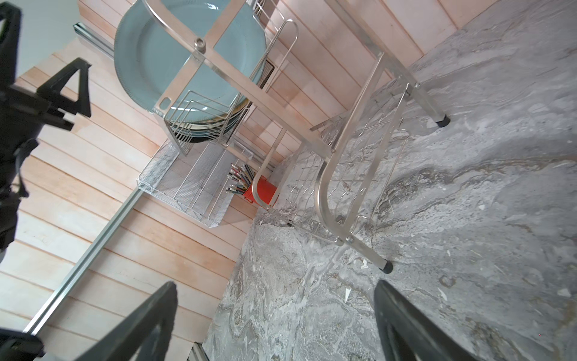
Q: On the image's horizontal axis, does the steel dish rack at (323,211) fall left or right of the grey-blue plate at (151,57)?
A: right
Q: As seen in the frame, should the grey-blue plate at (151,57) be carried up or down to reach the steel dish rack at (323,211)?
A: down
